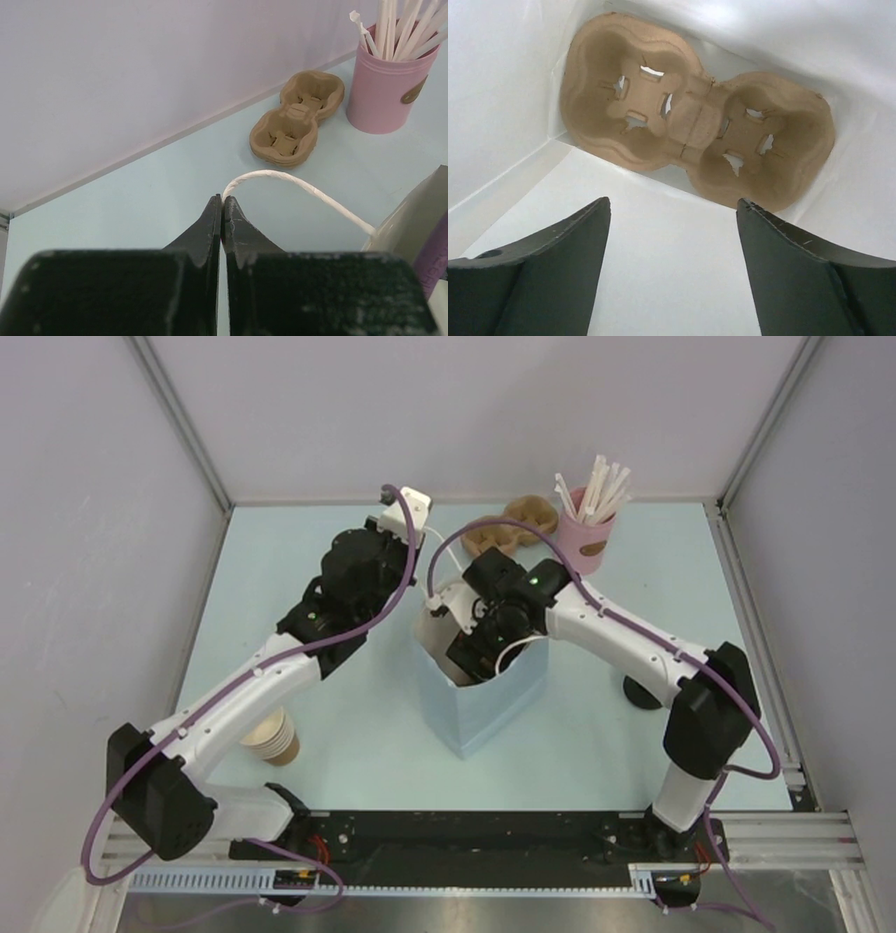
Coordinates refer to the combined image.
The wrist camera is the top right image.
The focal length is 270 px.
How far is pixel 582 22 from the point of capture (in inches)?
9.09

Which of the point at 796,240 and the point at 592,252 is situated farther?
the point at 592,252

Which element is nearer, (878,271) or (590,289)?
(878,271)

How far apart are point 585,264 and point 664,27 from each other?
0.196 meters

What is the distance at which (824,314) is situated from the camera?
0.065 m

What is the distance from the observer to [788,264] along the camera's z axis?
81 mm

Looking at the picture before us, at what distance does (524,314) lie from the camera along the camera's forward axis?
6.8 centimetres

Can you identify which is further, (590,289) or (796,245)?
(590,289)

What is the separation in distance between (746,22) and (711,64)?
0.041m

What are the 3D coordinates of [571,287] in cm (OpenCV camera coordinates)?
(-3.6, 4.0, 9.4)

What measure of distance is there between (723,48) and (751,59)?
25 mm

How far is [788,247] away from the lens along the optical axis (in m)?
0.081

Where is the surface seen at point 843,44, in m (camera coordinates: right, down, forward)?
(0.133, -0.098, 0.213)

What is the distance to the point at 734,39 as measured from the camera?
222 millimetres

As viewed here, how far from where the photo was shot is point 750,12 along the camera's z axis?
21.1 cm

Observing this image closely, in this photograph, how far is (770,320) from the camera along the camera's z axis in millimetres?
97

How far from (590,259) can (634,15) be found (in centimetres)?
19.7

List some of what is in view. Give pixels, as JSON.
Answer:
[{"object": "bag", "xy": [658, 280]}, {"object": "brown pulp cup carrier", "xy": [693, 126]}]
